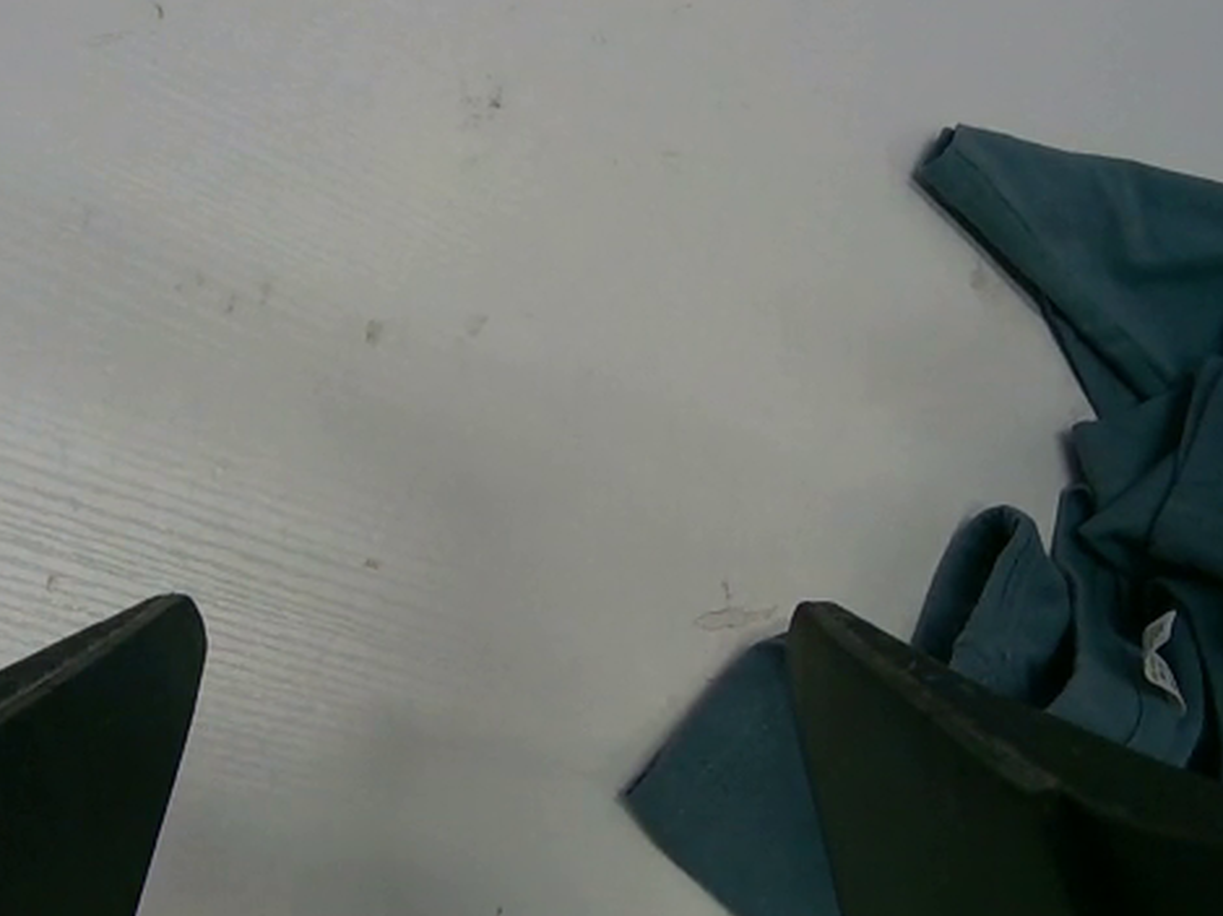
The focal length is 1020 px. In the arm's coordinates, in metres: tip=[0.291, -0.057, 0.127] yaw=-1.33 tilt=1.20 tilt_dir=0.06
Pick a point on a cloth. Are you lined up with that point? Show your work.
Cloth: pixel (1193, 610)
Where the gripper would land, going straight down: (318, 685)
Error right in the image ≈ 0.272 m
Error up in the image ≈ 0.032 m
Image right, in the arm's axes = (cos(yaw), sin(yaw)) = (cos(-1.33), sin(-1.33)) = (0.238, -0.971)
Image up, in the arm's axes = (-sin(yaw), cos(yaw)) = (0.971, 0.238)
Move = error right × image right + error up × image up = 0.272 × (0.238, -0.971) + 0.032 × (0.971, 0.238) = (0.096, -0.256) m
New position = tip + move = (0.291, -0.057) + (0.096, -0.256) = (0.387, -0.313) m
Length of the move = √(0.096² + (-0.256)²) = 0.273 m
Lined up (within 0.02 m)? 0.273 ≥ 0.02, so no
